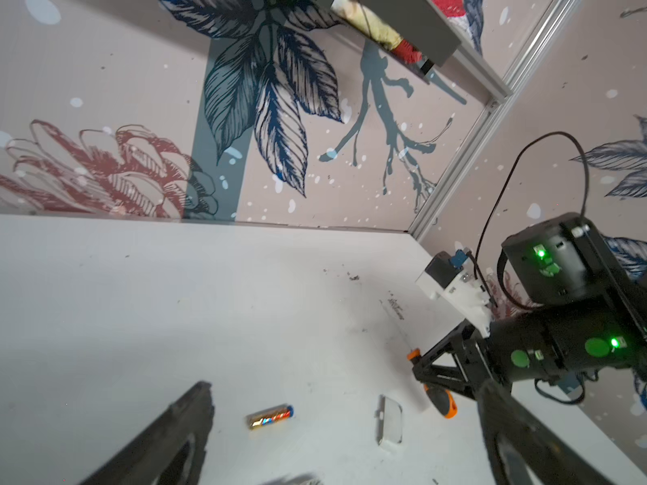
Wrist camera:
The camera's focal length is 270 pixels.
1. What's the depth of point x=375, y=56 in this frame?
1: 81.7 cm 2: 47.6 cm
2
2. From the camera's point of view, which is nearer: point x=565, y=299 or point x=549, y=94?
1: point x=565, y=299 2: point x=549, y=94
1
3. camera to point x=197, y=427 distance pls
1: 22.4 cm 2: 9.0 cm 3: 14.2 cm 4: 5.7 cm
2
